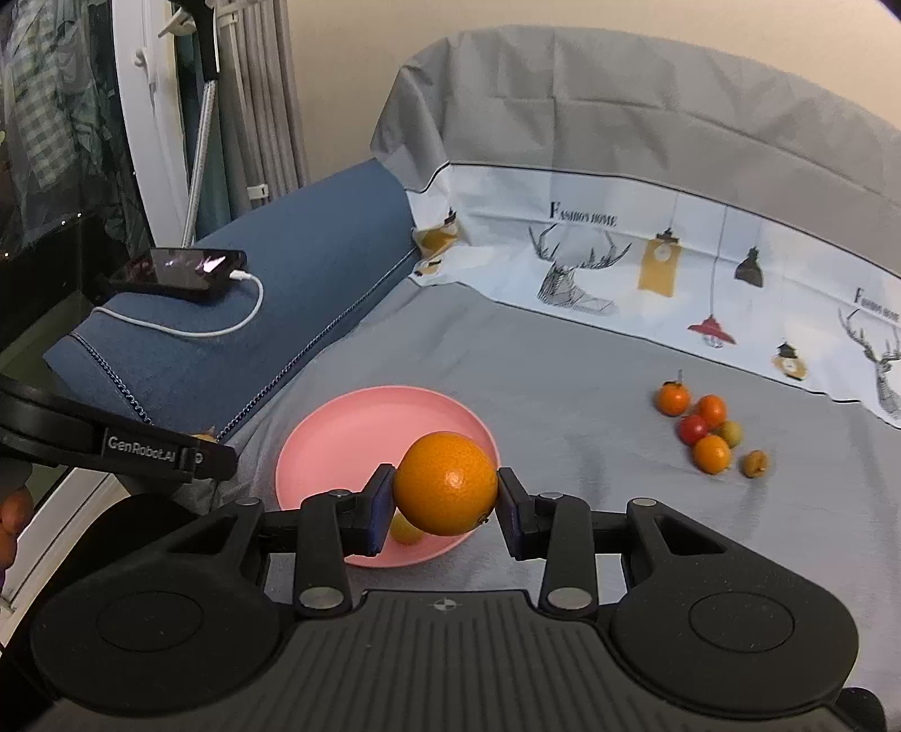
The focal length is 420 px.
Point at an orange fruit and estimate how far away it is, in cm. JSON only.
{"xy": [445, 481], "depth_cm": 12.1}
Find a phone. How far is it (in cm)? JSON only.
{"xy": [195, 275], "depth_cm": 34.9}
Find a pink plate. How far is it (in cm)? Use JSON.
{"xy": [367, 428], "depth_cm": 41.5}
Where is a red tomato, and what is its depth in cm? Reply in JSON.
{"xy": [692, 428], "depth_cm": 39.3}
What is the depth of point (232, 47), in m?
0.555
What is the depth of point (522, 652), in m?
0.047
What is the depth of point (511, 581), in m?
0.300
